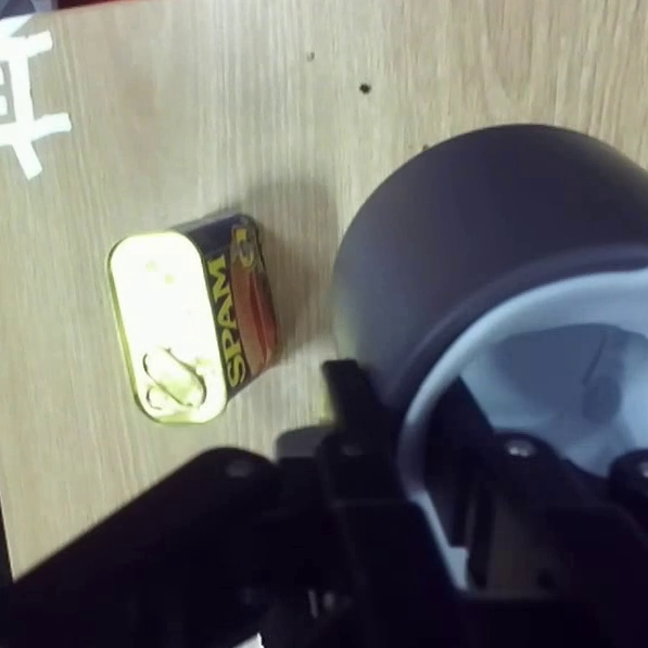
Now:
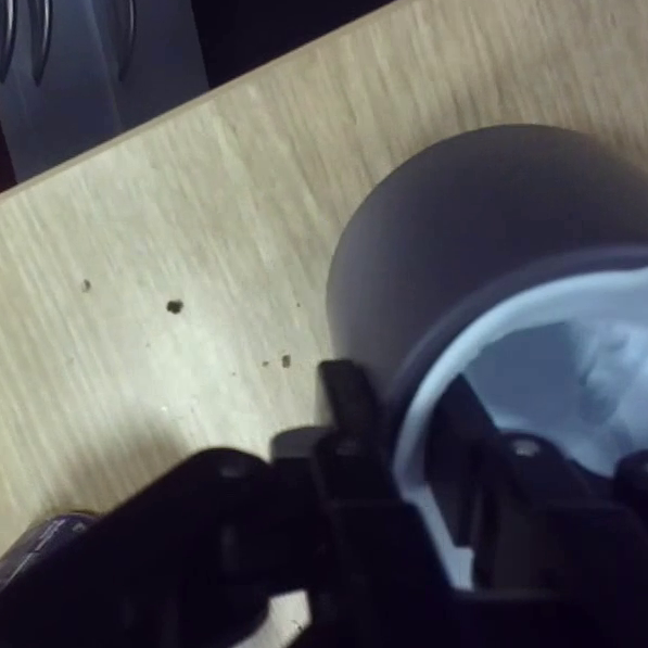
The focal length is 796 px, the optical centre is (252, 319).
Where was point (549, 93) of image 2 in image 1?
out of view
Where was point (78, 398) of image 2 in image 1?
[274, 134]
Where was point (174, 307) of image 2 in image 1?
[364, 89]
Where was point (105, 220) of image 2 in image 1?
[341, 14]
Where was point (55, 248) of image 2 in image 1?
[300, 23]
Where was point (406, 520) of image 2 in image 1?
on the gripper
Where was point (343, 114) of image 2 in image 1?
out of view
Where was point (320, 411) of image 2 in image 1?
on the gripper
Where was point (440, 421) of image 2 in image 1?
on the gripper
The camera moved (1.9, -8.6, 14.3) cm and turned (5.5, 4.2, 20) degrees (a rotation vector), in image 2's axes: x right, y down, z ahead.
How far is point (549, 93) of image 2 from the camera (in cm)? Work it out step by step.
Same point in image 1: out of view, so can't triangulate
Estimated depth ≈ 24.5 cm
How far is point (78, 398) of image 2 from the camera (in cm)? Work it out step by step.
Same point in image 1: (274, 134)
Lens distortion: small
Without the rotation = (274, 134) rotated by (-5.5, -4.2, -20) degrees = (166, 225)
Shift in y = 225 - 398 = -173 px
Pixels from centre = 225 - 319 = -94 px
Depth = (focal length × move down - pixels from centre × move ahead) / shift = (796 × (-8.6) - (-94) × 14.3) / (-173) = (-6845.6 - (-1344.2)) / (-173) = -5501.4 / (-173) = 31.8 cm
